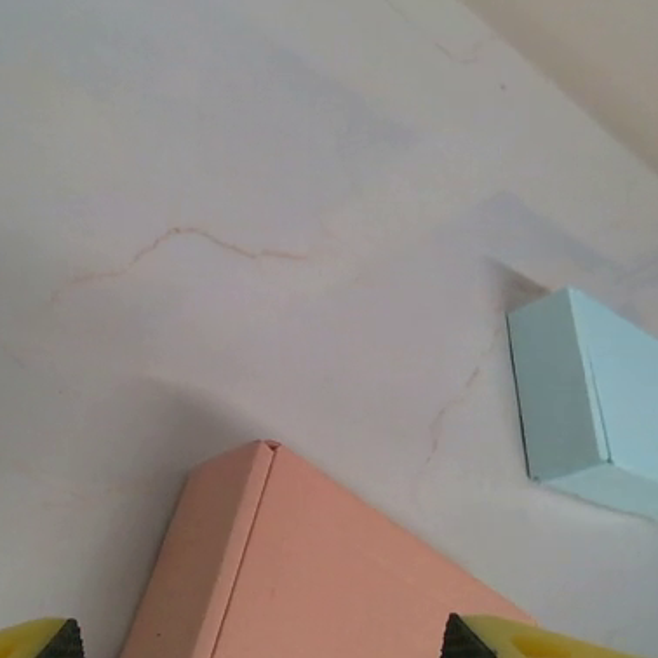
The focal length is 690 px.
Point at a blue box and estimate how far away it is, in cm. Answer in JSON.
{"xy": [608, 406], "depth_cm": 35.6}
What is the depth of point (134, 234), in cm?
25.1
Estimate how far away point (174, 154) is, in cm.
27.5
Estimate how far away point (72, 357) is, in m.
0.221
